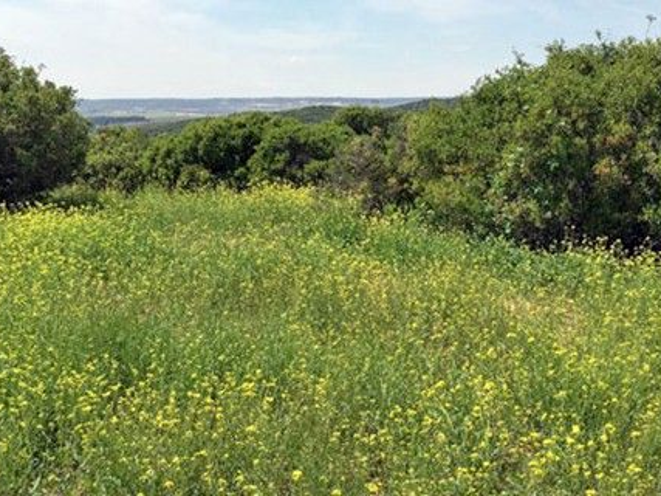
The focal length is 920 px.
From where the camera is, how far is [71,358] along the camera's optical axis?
561 cm

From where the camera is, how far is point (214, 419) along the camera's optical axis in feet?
16.4

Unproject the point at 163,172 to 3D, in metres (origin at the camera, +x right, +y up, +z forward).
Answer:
(-3.93, 1.76, 21.43)

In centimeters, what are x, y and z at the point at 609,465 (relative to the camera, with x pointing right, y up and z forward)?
(139, -109, 464)

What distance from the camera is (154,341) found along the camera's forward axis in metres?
5.88

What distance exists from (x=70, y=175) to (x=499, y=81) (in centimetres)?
704

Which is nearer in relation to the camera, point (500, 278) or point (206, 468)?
point (206, 468)

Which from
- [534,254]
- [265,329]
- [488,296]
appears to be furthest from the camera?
[534,254]

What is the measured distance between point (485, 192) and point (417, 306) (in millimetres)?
4533

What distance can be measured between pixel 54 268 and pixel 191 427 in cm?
365

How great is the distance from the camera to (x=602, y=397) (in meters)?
5.43

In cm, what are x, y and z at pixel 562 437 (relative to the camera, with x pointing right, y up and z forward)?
(124, -101, 494)

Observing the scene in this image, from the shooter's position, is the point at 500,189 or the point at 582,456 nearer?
the point at 582,456

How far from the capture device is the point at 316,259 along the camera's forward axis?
8.98 metres

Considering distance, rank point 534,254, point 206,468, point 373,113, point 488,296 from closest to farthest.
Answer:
1. point 206,468
2. point 488,296
3. point 534,254
4. point 373,113

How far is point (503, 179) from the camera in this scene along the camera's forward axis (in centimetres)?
1115

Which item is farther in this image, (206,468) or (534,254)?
(534,254)

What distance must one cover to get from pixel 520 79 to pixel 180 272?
600cm

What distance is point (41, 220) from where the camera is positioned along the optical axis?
10.4 m

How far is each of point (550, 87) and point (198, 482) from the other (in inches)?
311

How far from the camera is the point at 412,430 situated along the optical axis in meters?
4.88

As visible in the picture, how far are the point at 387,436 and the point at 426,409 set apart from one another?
502mm

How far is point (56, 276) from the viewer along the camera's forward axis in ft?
25.5
